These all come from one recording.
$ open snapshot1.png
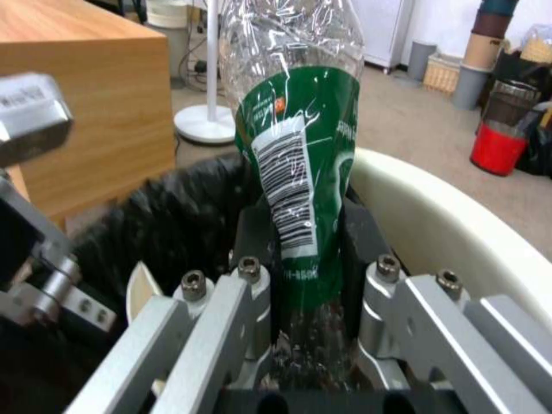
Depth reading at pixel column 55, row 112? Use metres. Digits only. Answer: 0.164
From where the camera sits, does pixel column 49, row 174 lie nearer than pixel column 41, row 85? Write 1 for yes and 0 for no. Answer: 0
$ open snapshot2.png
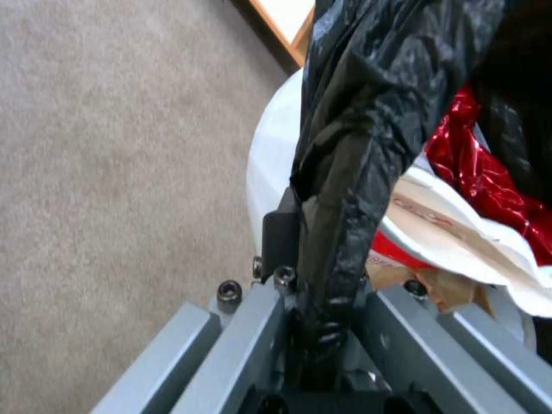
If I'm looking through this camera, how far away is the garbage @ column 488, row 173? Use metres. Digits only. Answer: 0.187
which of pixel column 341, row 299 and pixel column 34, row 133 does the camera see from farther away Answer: pixel column 34, row 133
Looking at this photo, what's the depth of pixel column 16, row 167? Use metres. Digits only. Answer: 0.459
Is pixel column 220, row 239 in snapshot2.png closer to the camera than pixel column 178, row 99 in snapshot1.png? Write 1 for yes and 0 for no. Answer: 1
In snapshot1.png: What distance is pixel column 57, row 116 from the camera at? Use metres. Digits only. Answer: 0.164
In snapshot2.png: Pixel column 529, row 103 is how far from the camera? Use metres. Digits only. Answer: 0.169
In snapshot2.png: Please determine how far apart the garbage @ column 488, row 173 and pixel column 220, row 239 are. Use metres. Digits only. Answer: 0.537
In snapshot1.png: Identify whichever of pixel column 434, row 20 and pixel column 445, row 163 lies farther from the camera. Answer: pixel column 434, row 20
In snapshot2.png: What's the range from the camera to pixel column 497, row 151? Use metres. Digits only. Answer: 0.191
